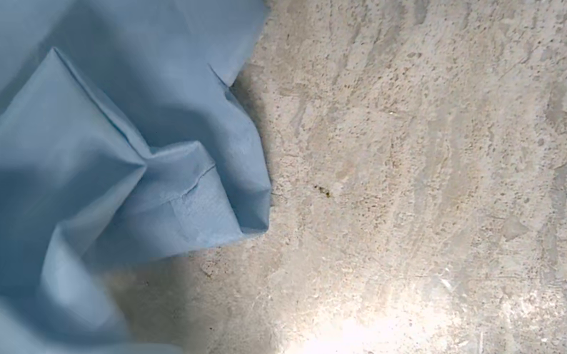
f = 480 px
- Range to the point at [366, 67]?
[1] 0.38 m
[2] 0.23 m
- 2
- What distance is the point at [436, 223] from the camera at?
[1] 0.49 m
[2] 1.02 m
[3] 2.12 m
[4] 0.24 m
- 4
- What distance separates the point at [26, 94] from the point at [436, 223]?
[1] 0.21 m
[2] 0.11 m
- 1
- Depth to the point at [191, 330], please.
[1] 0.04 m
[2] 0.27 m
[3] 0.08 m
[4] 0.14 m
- 2
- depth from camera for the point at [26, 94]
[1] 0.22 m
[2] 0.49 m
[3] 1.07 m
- 1
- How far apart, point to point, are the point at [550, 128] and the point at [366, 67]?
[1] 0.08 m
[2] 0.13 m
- 1
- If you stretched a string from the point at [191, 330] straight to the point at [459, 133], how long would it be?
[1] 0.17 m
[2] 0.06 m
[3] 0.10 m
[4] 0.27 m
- 1
